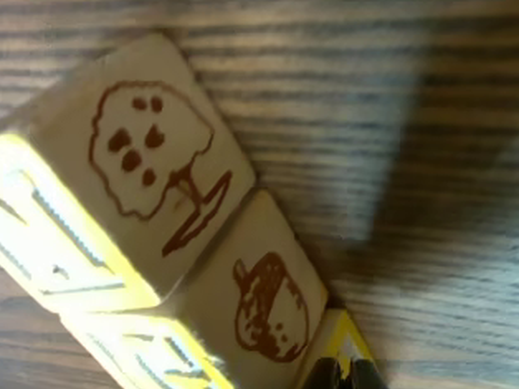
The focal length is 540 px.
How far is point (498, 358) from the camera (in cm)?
10.5
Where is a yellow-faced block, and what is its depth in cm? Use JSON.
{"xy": [95, 187], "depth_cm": 6.9}
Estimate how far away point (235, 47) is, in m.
0.08
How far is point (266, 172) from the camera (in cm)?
9.5
